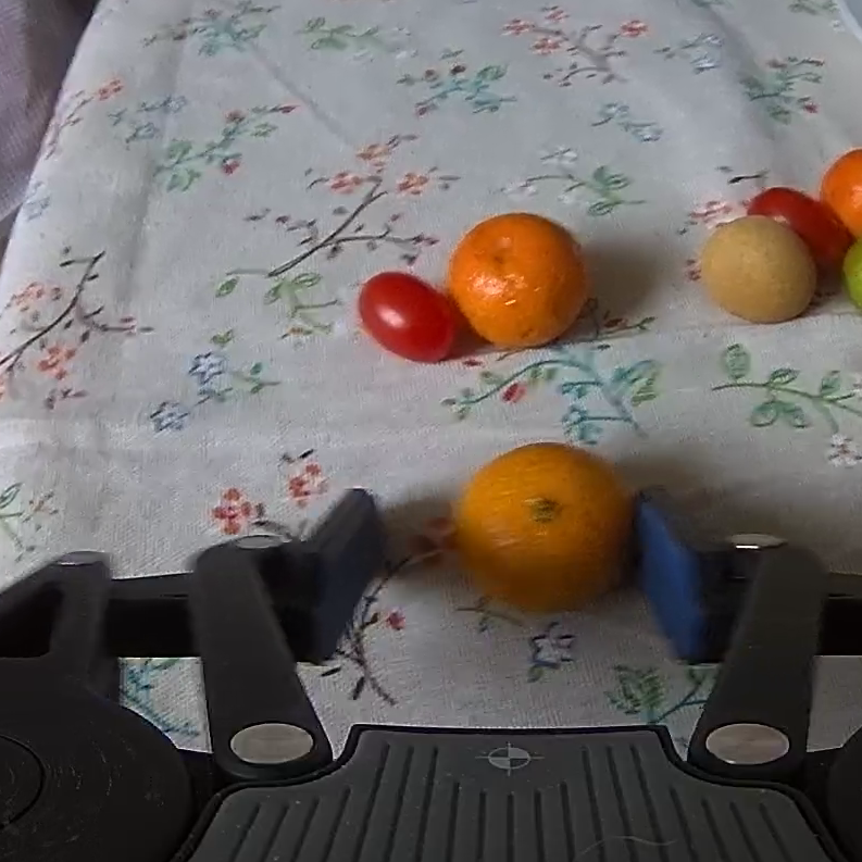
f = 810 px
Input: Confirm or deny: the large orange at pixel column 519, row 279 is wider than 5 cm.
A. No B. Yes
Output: A.
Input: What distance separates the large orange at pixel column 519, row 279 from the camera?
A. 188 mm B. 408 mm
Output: A.
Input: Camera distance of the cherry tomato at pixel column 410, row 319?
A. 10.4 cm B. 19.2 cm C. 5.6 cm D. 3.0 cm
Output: B.
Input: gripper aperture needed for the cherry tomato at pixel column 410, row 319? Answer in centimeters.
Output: 1.8 cm.
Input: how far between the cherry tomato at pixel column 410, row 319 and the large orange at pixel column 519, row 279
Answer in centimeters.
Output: 2.8 cm.
